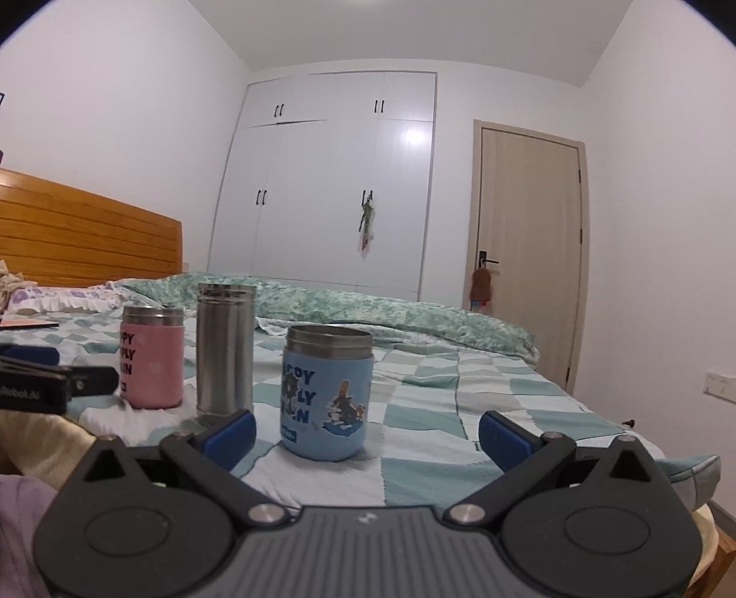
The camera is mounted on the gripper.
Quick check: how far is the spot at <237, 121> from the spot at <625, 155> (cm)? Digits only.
313.8
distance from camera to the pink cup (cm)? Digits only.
31.6
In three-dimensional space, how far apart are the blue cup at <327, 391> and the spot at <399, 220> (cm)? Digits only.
224.9
